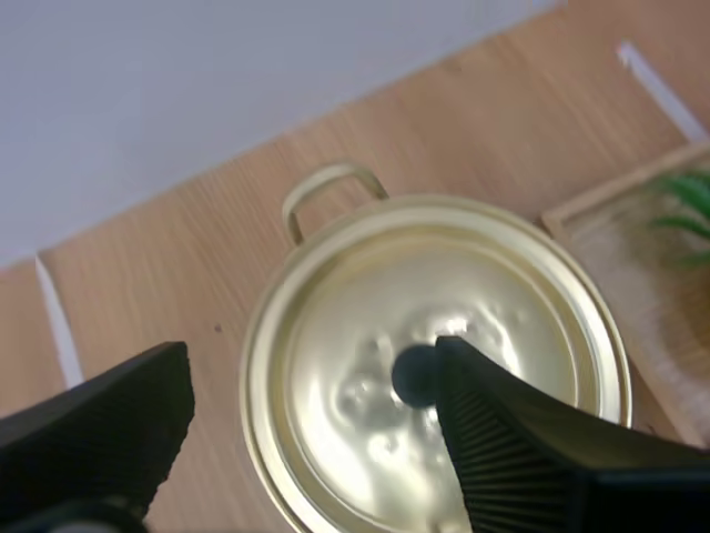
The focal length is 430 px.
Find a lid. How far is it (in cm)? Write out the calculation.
Location: (500, 288)
Edge pixels: (243, 348), (624, 348)
Apparent size = 624 - 243 = 381 px
Actual size ≈ 17.3 cm
Distance = focal length × actual size / apparent size = 430 × 17.3 / 381 = 19.5 cm
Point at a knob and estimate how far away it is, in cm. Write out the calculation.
Location: (413, 376)
Edge pixels: (414, 345), (414, 408)
Apparent size = 408 - 345 = 63 px
Actual size ≈ 2.6 cm
Distance = focal length × actual size / apparent size = 430 × 2.6 / 63 = 17.7 cm
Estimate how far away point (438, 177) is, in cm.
30.4
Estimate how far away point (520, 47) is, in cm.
32.5
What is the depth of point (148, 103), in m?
0.252
